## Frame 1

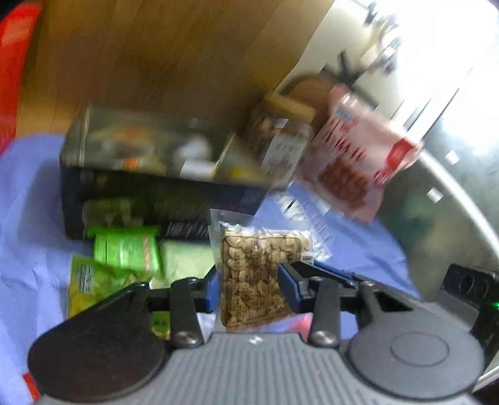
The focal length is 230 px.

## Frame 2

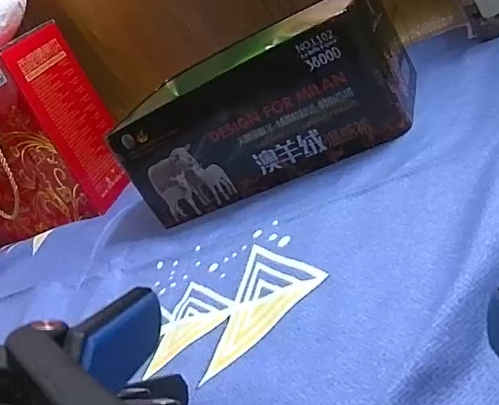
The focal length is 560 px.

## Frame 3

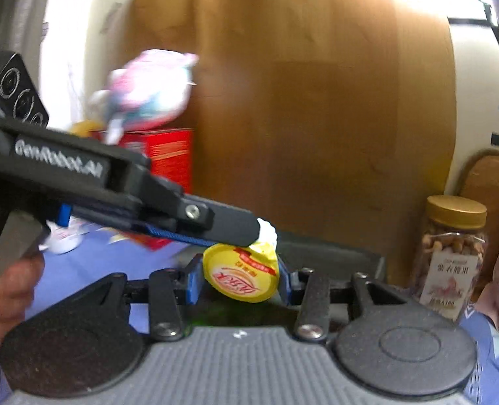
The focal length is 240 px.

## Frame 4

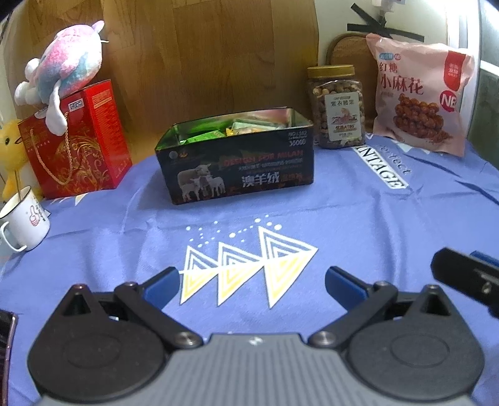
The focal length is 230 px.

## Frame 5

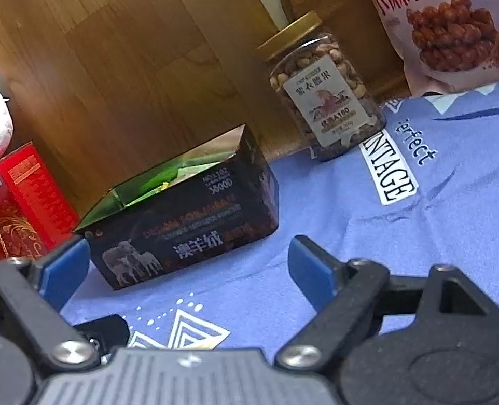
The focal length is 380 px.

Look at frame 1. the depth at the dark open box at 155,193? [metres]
Depth: 0.173 m.

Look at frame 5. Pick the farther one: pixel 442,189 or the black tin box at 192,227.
It would be the black tin box at 192,227.

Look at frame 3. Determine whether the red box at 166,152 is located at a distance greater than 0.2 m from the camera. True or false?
true

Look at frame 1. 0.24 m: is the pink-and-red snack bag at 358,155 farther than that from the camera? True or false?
true

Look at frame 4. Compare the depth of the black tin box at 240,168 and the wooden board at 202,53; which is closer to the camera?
It looks like the black tin box is nearer.

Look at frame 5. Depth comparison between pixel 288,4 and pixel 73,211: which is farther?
That's pixel 73,211.

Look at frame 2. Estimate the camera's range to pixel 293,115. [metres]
The camera is 0.343 m from pixel 293,115.

